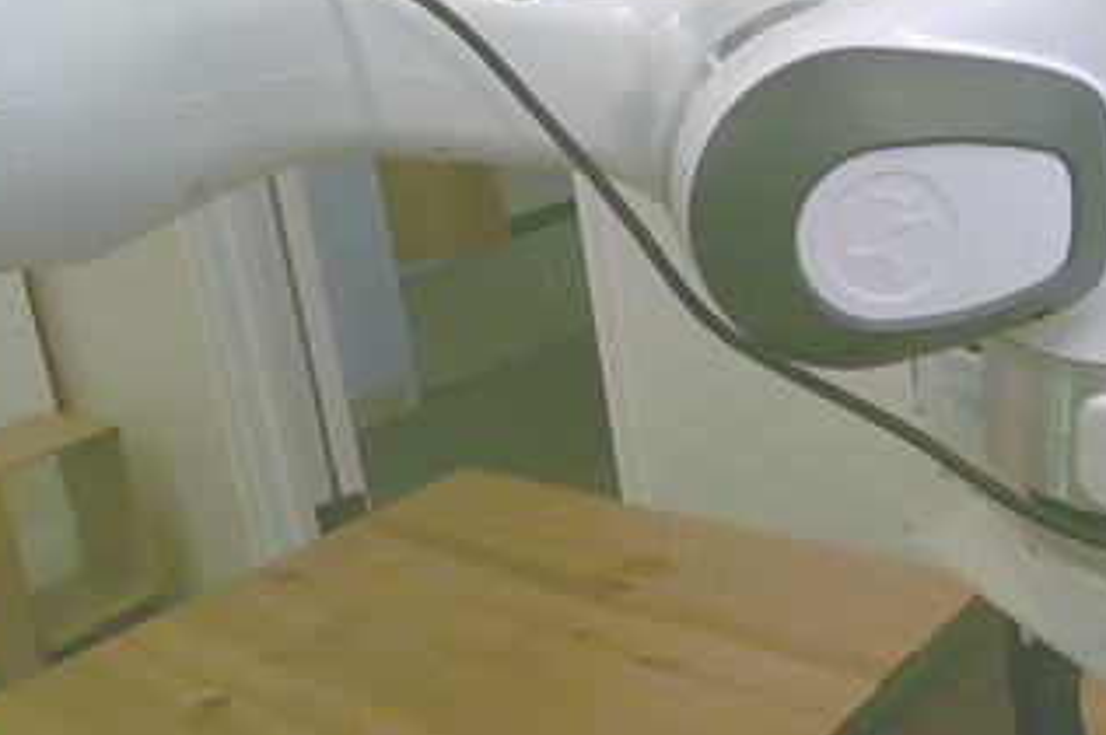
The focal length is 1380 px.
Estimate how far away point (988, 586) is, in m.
0.485
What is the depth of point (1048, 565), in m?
0.451
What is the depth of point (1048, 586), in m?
0.454
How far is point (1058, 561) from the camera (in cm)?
44.6
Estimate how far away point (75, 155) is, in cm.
32.0
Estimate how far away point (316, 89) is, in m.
0.407
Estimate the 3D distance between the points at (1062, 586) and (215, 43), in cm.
30.4
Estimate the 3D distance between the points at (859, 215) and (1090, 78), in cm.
6.8
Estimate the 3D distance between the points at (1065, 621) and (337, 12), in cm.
29.8
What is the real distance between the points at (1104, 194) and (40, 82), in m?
0.253
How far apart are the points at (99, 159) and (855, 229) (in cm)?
18.1
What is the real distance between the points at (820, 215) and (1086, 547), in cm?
16.9
